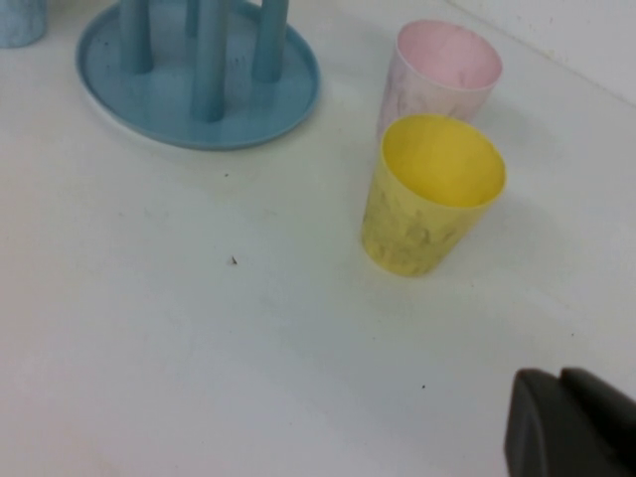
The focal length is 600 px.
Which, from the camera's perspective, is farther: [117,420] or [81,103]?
[81,103]

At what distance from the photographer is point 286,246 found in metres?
0.399

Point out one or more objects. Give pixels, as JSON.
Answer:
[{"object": "yellow cup", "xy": [432, 194]}]

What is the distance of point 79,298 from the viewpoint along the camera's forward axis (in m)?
0.348

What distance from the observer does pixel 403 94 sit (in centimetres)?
41.7

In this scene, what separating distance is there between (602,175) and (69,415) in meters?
0.442

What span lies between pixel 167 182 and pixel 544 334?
27.1cm

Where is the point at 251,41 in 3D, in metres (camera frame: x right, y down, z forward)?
(-0.055, -0.180, 0.519)

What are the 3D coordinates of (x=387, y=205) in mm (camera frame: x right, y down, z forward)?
(41, -27, 352)

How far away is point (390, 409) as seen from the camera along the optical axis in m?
0.345

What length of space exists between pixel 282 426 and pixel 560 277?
0.232 metres

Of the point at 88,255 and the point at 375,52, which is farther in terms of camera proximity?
the point at 375,52

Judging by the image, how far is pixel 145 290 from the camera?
359 mm

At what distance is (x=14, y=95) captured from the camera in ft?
1.410

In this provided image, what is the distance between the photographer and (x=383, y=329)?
14.80 inches

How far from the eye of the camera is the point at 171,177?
415 millimetres

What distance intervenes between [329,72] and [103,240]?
0.252 meters

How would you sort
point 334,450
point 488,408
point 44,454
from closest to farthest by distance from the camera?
1. point 44,454
2. point 334,450
3. point 488,408
